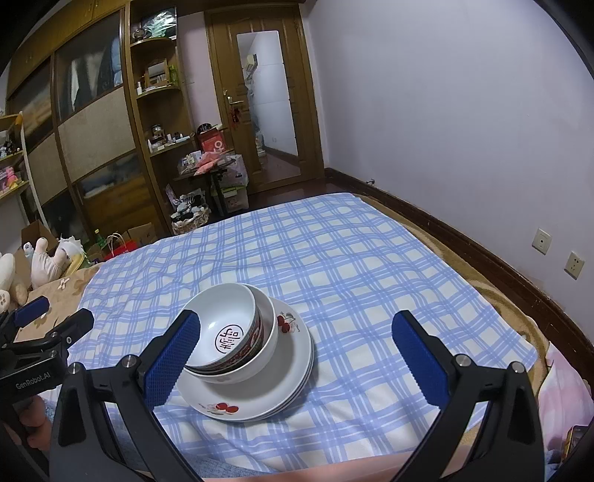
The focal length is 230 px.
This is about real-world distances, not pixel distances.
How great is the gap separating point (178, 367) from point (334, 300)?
11.14 inches

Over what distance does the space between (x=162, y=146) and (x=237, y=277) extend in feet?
4.477

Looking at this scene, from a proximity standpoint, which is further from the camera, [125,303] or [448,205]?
[448,205]

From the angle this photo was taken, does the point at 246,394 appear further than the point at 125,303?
No

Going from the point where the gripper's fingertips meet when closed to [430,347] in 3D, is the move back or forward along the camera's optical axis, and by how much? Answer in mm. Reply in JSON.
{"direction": "back", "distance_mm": 61}

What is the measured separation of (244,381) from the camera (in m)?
0.240

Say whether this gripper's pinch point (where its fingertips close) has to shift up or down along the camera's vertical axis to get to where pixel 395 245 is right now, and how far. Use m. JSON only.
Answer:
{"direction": "up", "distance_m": 0.038}

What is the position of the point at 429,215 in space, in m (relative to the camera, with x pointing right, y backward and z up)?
(0.801, -1.208, 0.183)

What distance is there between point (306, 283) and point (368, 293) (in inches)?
4.06

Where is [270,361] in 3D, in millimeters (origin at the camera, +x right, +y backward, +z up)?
(-33, -259, -145)

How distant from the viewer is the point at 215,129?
1640 mm

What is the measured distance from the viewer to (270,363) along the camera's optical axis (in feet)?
0.844

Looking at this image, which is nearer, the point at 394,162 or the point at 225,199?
the point at 394,162

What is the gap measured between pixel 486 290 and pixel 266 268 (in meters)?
0.411

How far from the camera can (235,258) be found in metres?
0.478

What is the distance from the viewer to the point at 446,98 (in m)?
0.769

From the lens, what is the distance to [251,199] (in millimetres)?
2099

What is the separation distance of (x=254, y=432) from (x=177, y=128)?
182.4cm

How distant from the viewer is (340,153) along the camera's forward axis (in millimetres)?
2016

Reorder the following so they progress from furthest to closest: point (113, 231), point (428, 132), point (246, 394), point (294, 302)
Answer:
point (113, 231) → point (428, 132) → point (294, 302) → point (246, 394)

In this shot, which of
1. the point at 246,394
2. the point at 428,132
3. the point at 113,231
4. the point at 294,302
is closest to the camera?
the point at 246,394

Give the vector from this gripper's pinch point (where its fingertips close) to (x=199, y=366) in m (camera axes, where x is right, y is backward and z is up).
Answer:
(-0.096, -0.059, -0.082)

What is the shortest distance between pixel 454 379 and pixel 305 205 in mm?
611

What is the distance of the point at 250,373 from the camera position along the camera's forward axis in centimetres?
20.8

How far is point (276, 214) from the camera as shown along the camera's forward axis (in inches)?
24.55

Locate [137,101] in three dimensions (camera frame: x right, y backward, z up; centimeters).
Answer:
(-104.8, -100.2, 94.9)

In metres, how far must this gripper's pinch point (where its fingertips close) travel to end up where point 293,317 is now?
0.171
